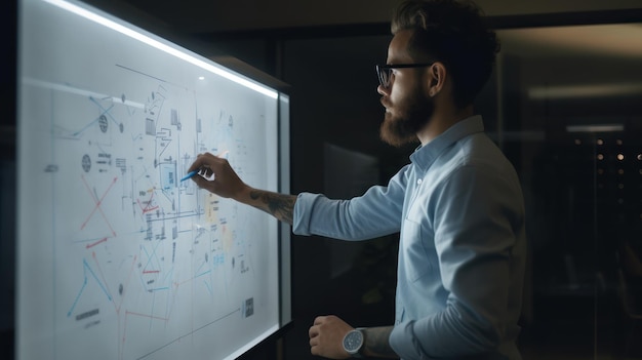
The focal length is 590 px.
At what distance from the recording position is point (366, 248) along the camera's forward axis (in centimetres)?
292

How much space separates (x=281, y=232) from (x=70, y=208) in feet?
4.08

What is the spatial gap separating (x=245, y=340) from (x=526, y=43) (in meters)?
1.87

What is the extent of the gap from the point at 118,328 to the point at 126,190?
0.30 metres

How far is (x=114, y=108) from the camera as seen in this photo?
4.11ft

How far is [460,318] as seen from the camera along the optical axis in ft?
3.96

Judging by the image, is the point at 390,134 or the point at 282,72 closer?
the point at 390,134

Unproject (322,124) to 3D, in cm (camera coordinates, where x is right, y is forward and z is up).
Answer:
(1, 296, 28)

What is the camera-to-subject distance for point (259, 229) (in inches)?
83.3

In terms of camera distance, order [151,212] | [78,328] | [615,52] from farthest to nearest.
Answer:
[615,52]
[151,212]
[78,328]

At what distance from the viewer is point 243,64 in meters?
1.89

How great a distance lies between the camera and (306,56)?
117 inches

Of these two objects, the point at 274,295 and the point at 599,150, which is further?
the point at 599,150

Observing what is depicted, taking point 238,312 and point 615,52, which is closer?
point 238,312

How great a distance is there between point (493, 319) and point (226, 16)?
2204mm

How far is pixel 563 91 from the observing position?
276 centimetres

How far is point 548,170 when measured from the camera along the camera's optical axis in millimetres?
2783

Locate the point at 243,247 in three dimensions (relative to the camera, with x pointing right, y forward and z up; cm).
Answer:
(-26, 197, -23)

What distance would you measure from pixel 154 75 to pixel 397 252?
1750 millimetres

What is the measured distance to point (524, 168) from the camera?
2789 mm

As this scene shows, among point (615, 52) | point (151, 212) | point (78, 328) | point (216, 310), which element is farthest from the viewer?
point (615, 52)

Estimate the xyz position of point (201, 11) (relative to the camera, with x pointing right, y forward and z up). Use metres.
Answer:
(-0.60, 2.95, 0.85)

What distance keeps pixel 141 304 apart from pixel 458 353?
0.73 meters
